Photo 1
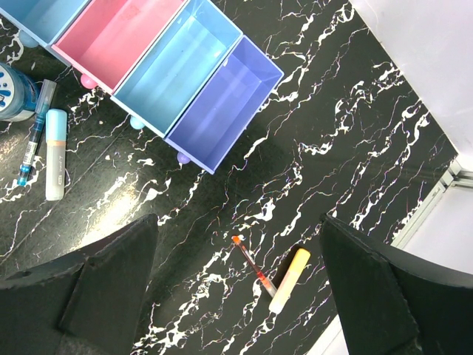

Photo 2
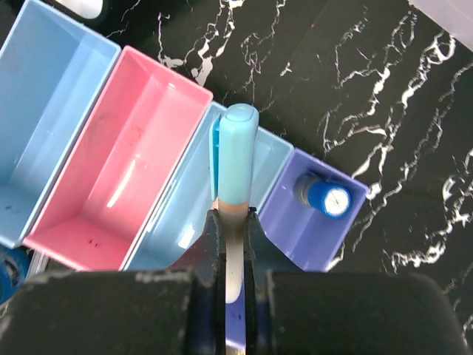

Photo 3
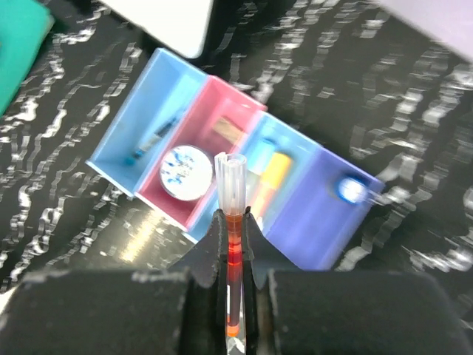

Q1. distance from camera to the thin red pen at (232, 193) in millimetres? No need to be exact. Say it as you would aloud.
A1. One hundred thirty-four millimetres

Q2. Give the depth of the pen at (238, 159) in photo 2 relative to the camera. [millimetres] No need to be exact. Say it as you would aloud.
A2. One hundred fourteen millimetres

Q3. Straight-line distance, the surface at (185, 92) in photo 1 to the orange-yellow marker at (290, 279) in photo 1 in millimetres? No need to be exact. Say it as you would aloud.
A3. Three hundred forty-nine millimetres

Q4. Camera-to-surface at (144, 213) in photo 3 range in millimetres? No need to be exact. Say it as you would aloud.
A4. Four hundred eighteen millimetres

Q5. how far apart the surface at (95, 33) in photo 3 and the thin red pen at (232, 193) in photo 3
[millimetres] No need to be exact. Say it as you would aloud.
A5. Four hundred thirty-six millimetres

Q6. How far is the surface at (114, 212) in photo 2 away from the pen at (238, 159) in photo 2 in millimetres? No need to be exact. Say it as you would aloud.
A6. Two hundred seventeen millimetres

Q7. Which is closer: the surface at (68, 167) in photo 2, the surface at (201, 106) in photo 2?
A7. The surface at (68, 167) in photo 2

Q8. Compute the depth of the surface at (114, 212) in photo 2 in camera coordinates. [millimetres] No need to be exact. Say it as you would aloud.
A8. Two hundred eighty-eight millimetres

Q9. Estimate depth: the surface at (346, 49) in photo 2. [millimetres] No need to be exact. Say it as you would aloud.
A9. Two hundred ninety-seven millimetres

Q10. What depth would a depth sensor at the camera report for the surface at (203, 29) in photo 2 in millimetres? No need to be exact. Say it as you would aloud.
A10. Two hundred eighty-three millimetres

